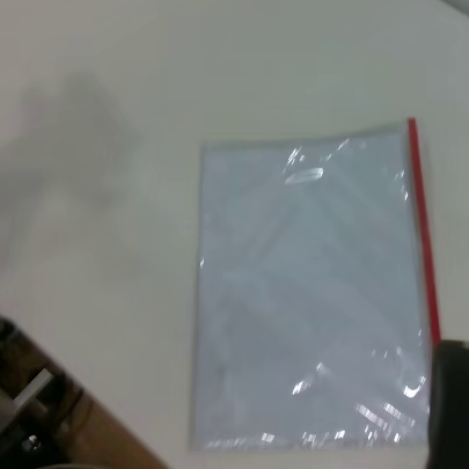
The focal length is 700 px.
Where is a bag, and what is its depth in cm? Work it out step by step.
Location: (310, 295)
Edges: (197, 284), (434, 284)
Span in the image = 434 − 197 = 237 px
Physical span ≈ 23.3 cm
Depth = focal length × physical span ÷ span in the image = 700 × 23.3 ÷ 237 = 68.8 cm
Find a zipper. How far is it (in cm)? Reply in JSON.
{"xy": [423, 237], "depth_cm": 70.3}
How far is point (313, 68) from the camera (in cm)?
80.1
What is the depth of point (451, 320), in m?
0.67
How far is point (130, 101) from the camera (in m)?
0.80
